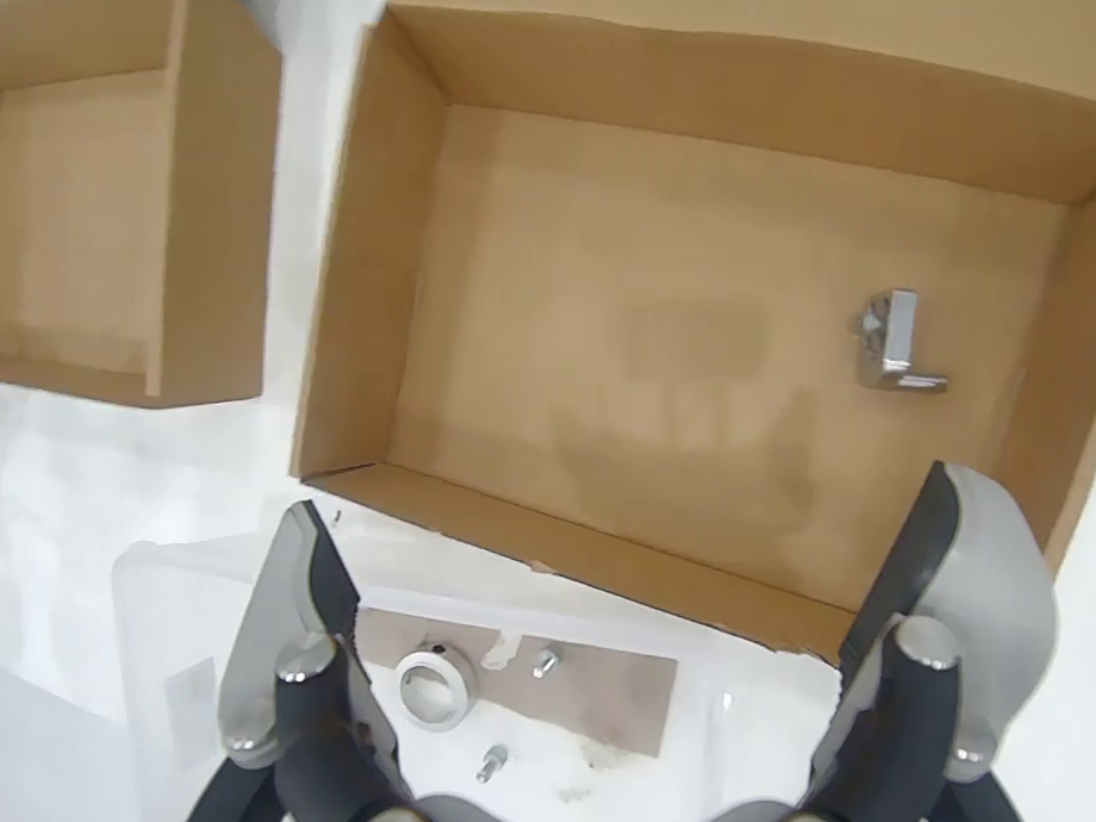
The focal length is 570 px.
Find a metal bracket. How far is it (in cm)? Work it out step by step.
Pixel: (897, 344)
Edge pixels: (873, 296), (908, 391)
Size in the image = √((908 - 873)² + (391 - 296)²) = 101 px
Physical size ≈ 4.5 cm
Distance = focal length · physical size / size in the image = 570 · 4.5 / 101 = 25.4 cm
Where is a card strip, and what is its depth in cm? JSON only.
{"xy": [611, 693], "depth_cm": 31.5}
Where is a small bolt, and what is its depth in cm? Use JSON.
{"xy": [546, 659], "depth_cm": 32.1}
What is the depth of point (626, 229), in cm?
28.1
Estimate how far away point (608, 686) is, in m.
0.315
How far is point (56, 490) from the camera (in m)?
0.408
